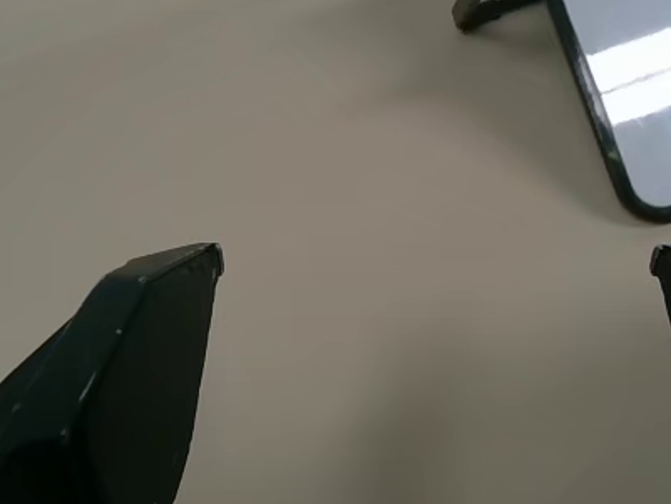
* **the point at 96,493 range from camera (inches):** 2.6
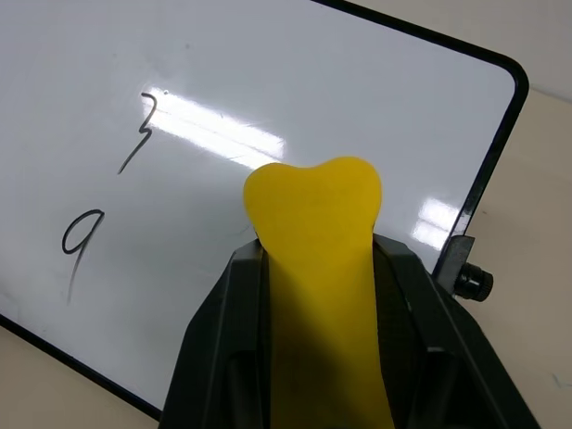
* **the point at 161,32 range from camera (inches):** 6.1
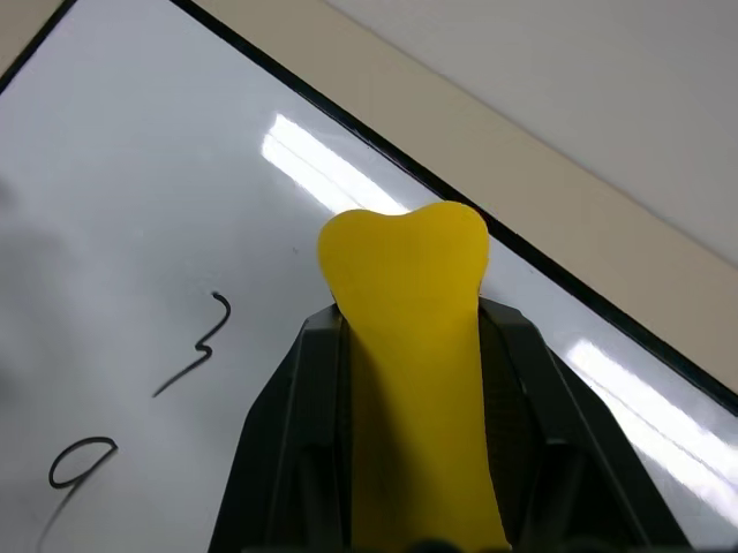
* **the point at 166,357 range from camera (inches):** 5.6
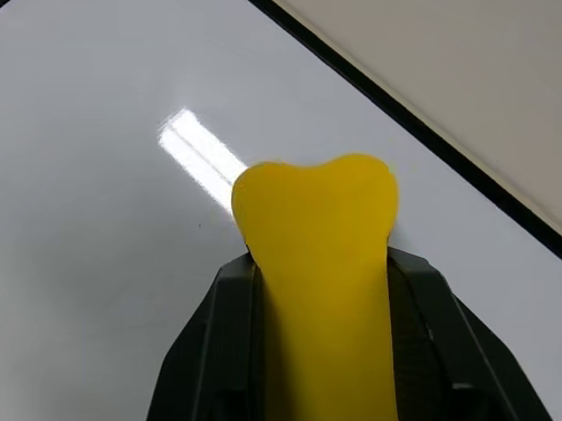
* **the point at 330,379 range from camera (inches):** 3.2
